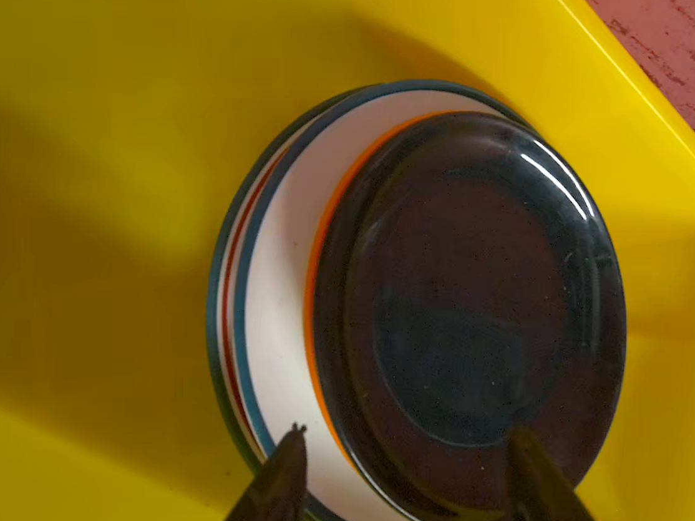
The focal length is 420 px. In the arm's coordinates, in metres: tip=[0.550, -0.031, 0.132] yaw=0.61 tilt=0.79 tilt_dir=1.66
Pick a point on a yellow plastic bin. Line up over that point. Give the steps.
Yellow plastic bin: at (89, 8)
Where the gripper would land: (337, 408)
Gap right in the image ≈ -0.092 m
Gap up in the image ≈ 0.144 m
Image right, in the arm's axes = (cos(yaw), sin(yaw)) = (cos(0.61), sin(0.61)) = (0.820, 0.573)
Image up, in the arm's axes = (-sin(yaw), cos(yaw)) = (-0.573, 0.820)
Move = gap right × image right + gap up × image up = -0.092 × (0.820, 0.573) + 0.144 × (-0.573, 0.820) = (-0.158, 0.065) m
Target = tip + move = (0.550, -0.031) + (-0.158, 0.065) = (0.392, 0.034) m
Distance to move = √((-0.158)² + 0.065²) = 0.171 m
Already lined up (within 0.02 m)? 0.171 ≥ 0.02, so no
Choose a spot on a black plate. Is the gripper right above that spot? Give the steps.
Black plate: at (468, 307)
Where the gripper would land: (337, 408)
Gap right in the image ≈ 0.057 m
Gap up in the image ≈ 0.028 m
Image right, in the arm's axes = (cos(yaw), sin(yaw)) = (cos(0.61), sin(0.61)) = (0.820, 0.573)
Image up, in the arm's axes = (-sin(yaw), cos(yaw)) = (-0.573, 0.820)
Move = gap right × image right + gap up × image up = 0.057 × (0.820, 0.573) + 0.028 × (-0.573, 0.820) = (0.031, 0.056) m
Target = tip + move = (0.550, -0.031) + (0.031, 0.056) = (0.581, 0.025) m
Distance to move = √(0.031² + 0.056²) = 0.064 m
Lined up (within 0.02 m)? 0.064 ≥ 0.02, so no
